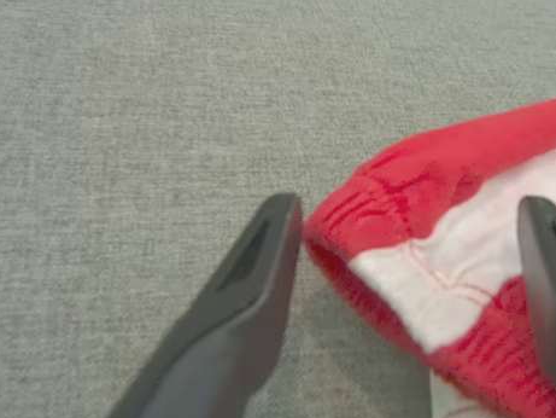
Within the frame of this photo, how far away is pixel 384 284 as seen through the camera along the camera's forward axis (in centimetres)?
10.5

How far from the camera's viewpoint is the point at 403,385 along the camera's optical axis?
126mm

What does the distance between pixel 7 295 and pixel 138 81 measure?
74mm

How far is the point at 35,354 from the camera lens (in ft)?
0.42

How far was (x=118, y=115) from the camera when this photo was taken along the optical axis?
17.1 centimetres

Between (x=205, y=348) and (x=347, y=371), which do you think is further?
(x=347, y=371)

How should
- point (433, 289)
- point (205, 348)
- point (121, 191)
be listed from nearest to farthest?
1. point (205, 348)
2. point (433, 289)
3. point (121, 191)

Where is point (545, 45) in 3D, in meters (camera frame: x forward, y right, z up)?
(0.223, 0.109, 0.067)

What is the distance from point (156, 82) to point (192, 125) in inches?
0.83

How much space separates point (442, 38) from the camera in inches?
8.62

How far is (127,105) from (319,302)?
0.266 feet

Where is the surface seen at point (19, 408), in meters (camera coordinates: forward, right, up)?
(0.120, -0.047, -0.037)

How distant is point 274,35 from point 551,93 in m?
0.10

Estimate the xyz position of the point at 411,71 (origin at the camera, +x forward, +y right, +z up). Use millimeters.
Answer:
(199, 46, 48)

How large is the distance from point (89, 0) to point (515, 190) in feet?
0.52

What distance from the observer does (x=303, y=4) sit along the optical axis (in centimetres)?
22.4

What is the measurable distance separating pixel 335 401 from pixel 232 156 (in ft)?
0.24

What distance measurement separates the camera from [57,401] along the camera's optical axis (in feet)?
0.40

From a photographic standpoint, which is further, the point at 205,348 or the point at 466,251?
the point at 466,251

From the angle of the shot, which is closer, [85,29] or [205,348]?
[205,348]

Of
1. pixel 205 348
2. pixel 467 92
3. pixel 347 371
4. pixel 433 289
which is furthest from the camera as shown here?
pixel 467 92

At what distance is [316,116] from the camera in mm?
178

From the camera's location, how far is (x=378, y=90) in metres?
0.19
